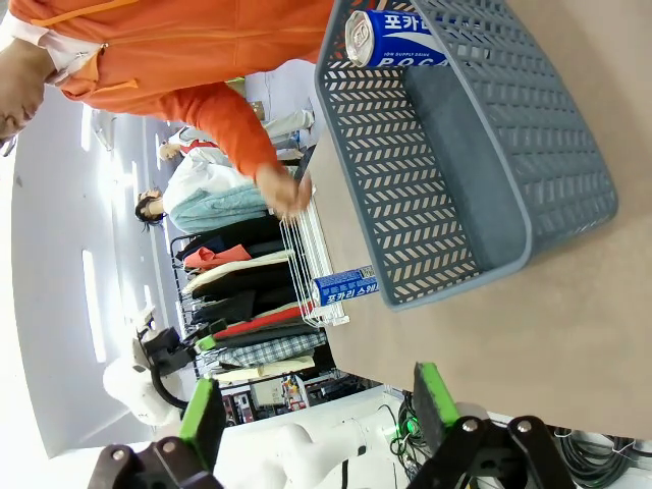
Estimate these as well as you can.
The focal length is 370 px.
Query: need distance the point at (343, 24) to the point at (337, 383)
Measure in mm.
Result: The distance is about 3542 mm.
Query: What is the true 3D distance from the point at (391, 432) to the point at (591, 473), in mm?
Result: The distance is about 705 mm.
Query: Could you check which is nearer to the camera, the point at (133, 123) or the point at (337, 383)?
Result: the point at (337, 383)
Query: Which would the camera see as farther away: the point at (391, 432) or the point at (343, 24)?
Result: The farther one is the point at (391, 432).
